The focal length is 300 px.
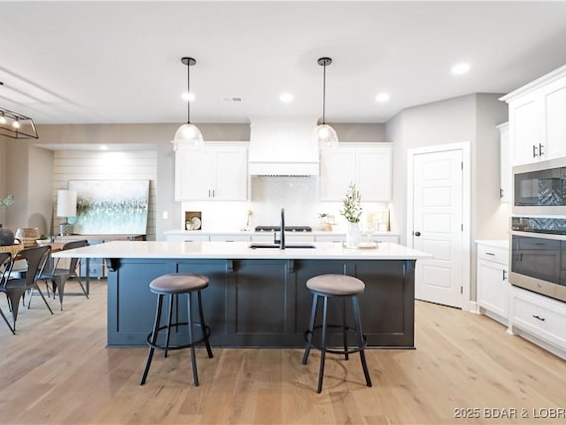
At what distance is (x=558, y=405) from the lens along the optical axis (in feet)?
6.59

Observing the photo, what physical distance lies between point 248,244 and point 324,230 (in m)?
2.29

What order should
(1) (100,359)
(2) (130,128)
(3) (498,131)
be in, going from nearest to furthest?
(1) (100,359)
(3) (498,131)
(2) (130,128)

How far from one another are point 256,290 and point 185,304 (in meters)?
0.66

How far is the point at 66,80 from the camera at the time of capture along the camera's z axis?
136 inches

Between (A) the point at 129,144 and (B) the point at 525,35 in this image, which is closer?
(B) the point at 525,35

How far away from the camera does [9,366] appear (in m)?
2.38

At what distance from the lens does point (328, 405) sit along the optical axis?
1953 mm

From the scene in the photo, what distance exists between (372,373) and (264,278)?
1.15m

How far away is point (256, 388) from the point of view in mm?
2127

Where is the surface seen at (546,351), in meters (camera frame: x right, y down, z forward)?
(2.37, 1.26, 2.77)

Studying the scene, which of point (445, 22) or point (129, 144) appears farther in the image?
point (129, 144)

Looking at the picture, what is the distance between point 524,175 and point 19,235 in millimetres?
6148

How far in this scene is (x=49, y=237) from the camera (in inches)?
211

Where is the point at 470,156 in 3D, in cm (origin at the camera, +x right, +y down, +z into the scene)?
(239, -71, 392)

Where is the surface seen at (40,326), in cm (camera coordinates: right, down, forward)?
(-263, 124, 321)

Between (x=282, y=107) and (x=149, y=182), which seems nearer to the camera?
(x=282, y=107)

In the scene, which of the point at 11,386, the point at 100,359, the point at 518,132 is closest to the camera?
the point at 11,386

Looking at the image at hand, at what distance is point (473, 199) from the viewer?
3.89 m

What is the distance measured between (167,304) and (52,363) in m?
0.98

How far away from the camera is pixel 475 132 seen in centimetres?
390

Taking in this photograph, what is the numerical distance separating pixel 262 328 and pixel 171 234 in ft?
8.58

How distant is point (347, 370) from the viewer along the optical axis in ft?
7.82
